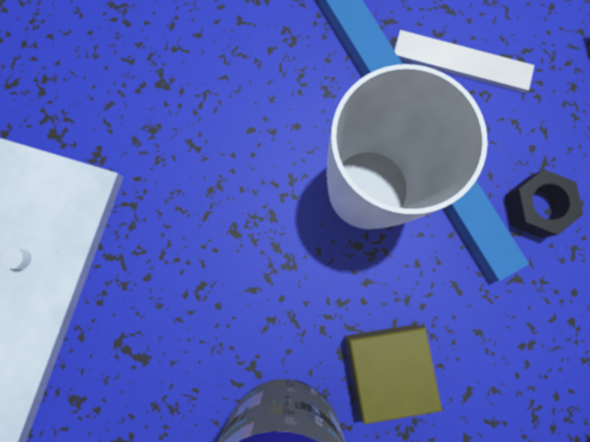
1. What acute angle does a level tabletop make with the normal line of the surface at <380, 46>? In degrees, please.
Around 90 deg.
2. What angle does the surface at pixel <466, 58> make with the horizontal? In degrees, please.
Around 0 deg.
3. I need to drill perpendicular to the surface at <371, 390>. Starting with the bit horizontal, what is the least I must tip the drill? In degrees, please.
Around 90 deg.
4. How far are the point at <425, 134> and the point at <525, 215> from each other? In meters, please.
Around 0.09 m.
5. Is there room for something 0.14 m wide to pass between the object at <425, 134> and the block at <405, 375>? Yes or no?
No.
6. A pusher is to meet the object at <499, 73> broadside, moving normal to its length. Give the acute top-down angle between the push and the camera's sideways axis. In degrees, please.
Around 74 deg.
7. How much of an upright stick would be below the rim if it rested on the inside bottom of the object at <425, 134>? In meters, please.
Around 0.11 m.
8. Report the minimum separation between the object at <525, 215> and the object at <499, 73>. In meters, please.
Around 0.06 m.
